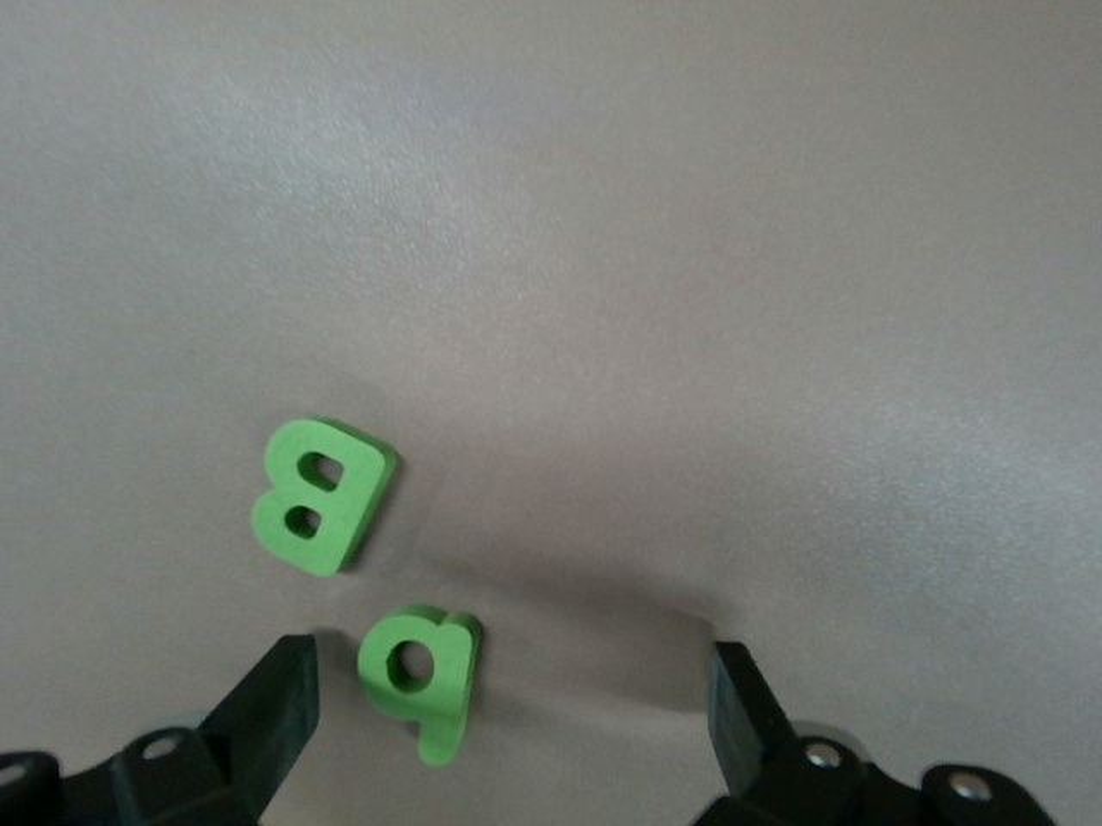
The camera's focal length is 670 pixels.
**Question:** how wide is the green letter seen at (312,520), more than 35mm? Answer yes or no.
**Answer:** No.

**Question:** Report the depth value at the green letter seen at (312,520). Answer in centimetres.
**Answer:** 14.8

